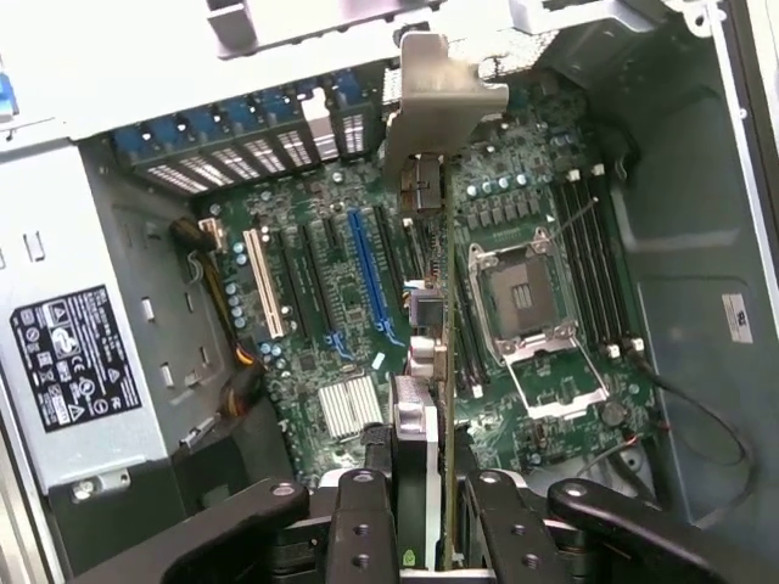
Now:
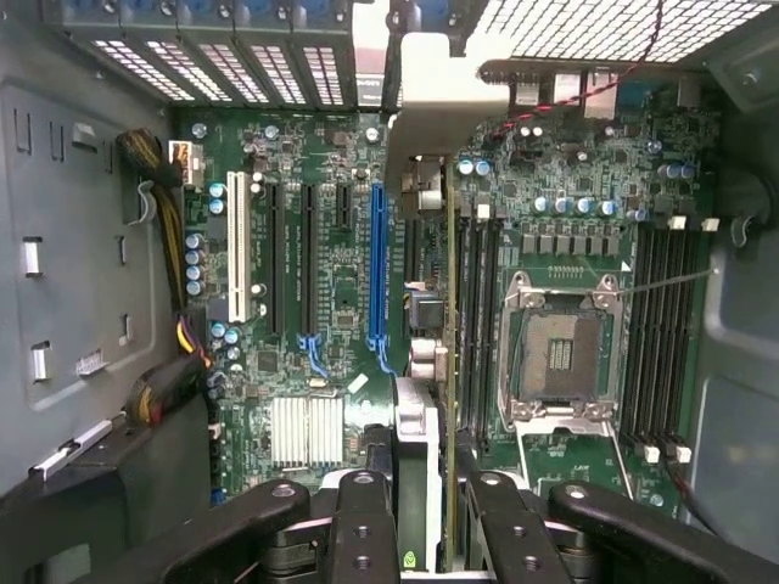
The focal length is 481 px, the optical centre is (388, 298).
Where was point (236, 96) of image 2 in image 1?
[237, 178]
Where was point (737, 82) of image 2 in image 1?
[570, 72]
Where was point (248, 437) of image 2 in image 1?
[308, 425]
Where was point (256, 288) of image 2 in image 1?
[285, 310]
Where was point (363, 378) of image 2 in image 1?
[381, 356]
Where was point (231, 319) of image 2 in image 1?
[273, 336]
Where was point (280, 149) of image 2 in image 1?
[275, 205]
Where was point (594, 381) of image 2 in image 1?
[554, 309]
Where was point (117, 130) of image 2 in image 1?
[167, 222]
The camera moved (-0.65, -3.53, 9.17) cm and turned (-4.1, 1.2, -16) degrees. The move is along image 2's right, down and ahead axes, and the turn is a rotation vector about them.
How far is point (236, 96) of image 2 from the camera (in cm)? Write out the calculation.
Same point in image 1: (237, 178)
Lens distortion: small
Corrected for the turn = (237, 178) rotated by (4.1, -1.2, 16) degrees = (267, 100)
Parallax in x = 267 − 236 = 31 px
Pixels from centre = 267 − 388 = -121 px
Depth = (focal length × move right − pixels from centre × move ahead) / parallax = (481 × (-0.65) − (-121) × 9.17) / 31 = (-312.65 − (-1109.57)) / 31 = 796.92 / 31 = 25.7 cm
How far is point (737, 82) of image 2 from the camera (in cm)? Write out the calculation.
Same point in image 1: (570, 72)
Lens distortion: small
Corrected for the turn = (570, 72) rotated by (4.1, -1.2, 16) degrees = (626, 91)
Parallax in x = 626 − 737 = -111 px
Pixels from centre = 626 − 388 = 238 px
Depth = (focal length × move right − pixels from centre × move ahead) / parallax = (481 × (-0.65) − 238 × 9.17) / (-111) = (-312.65 − 2182.46) / (-111) = -2495.11 / (-111) = 22.5 cm
